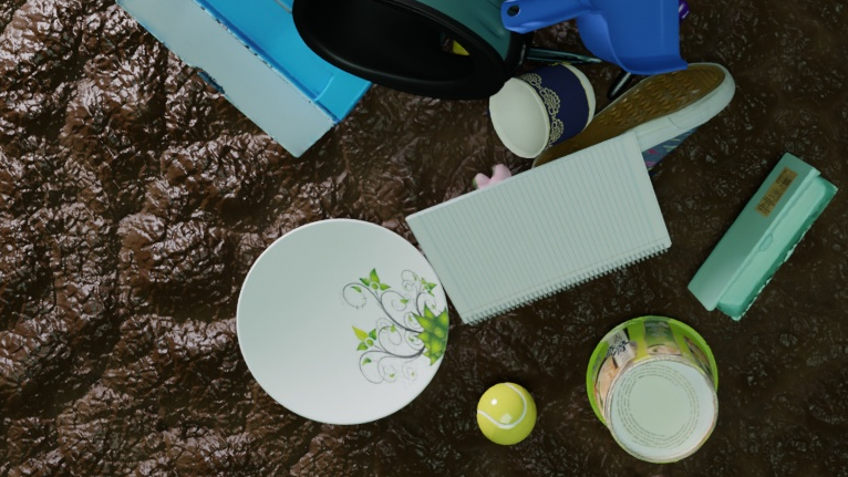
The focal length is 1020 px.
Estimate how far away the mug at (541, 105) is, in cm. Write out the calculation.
Endpoints: (496, 134), (588, 80)
Actual span ≈ 11.3 cm
Apparent span = √((588 - 496)² + (134 - 80)²) = 107 px
Distance from the camera = focal length × actual span / apparent span = 1020 × 11.3 / 107 = 107.7 cm
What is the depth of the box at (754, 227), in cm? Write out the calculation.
Endpoints: (814, 168), (708, 311)
Actual span ≈ 18.9 cm
Apparent span = √((814 - 708)² + (311 - 168)²) = 178 px
Distance from the camera = focal length × actual span / apparent span = 1020 × 18.9 / 178 = 108.3 cm
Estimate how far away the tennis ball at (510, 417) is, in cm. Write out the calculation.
Endpoints: (506, 382), (506, 445)
Actual span ≈ 7.0 cm
Apparent span = 445 - 382 = 63 px
Distance from the camera = focal length × actual span / apparent span = 1020 × 7.0 / 63 = 113.3 cm
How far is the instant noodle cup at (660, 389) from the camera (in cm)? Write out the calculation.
Endpoints: (654, 316), (654, 463)
Actual span ≈ 15.9 cm
Apparent span = 463 - 316 = 147 px
Distance from the camera = focal length × actual span / apparent span = 1020 × 15.9 / 147 = 110.3 cm
